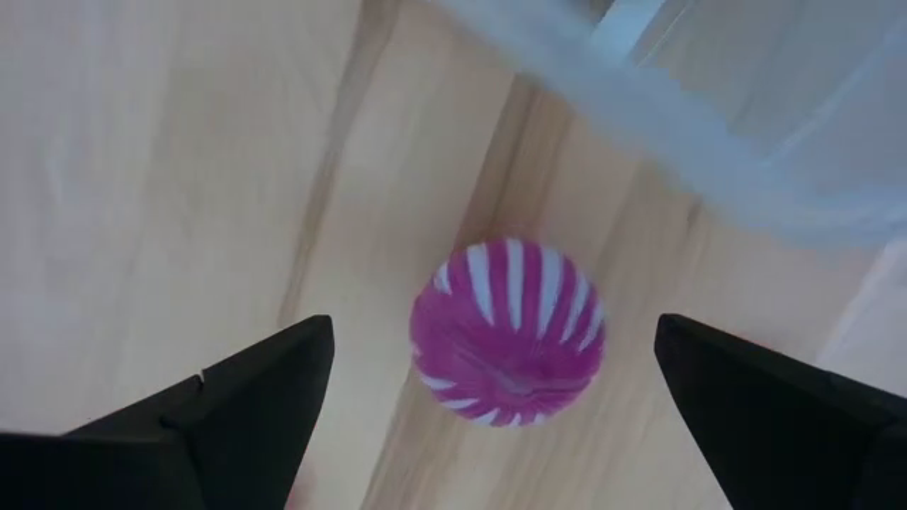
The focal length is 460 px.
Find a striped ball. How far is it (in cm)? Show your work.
Position in the image: (508, 312)
Edge pixels: (439, 401), (574, 266)
Apparent span = sqrt((574 - 439)^2 + (401 - 266)^2) = 191 px
Real span: about 5.5 cm
Distance = focal length * real span / apparent span = 460 * 5.5 / 191 = 13.2 cm
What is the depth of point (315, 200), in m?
0.145
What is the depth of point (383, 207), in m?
0.147
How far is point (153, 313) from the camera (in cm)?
15.2
